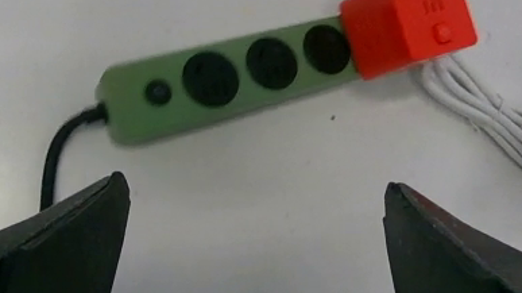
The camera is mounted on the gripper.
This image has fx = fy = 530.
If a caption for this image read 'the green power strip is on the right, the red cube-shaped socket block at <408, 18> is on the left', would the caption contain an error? Yes.
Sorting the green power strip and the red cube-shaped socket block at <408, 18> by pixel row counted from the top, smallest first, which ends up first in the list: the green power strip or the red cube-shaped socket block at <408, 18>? The red cube-shaped socket block.
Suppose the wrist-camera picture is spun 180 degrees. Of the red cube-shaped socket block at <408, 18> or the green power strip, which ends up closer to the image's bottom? The red cube-shaped socket block.
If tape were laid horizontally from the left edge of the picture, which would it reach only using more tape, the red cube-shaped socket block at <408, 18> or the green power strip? The red cube-shaped socket block.
